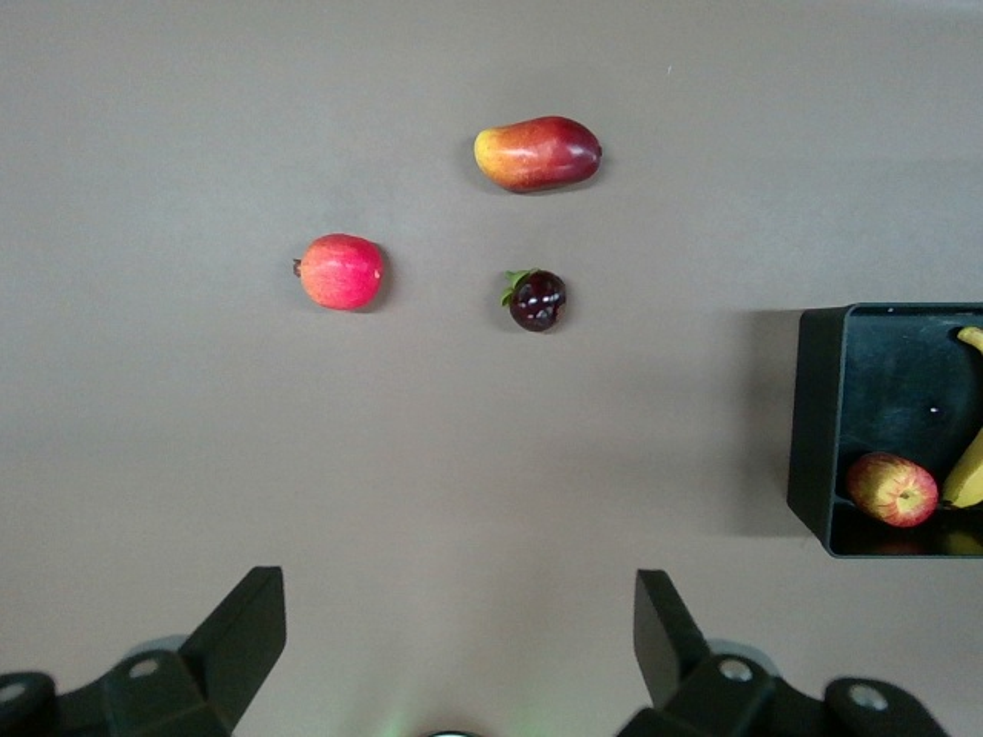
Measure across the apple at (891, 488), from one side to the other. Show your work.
True size ~ 6.5 cm
Opposite edges: (878, 518), (905, 459)
Size in the image = sqrt((905 - 878)**2 + (518 - 459)**2) = 65 px
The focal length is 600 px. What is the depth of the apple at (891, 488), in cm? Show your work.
Depth = focal length * true size / size in the image = 600 * 6.5 / 65 = 60.0 cm
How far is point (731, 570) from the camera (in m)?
0.673
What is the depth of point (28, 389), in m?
0.659
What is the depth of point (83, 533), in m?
0.682
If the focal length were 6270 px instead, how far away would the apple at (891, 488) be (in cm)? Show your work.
Depth = focal length * true size / size in the image = 6270 * 6.5 / 65 = 627.0 cm
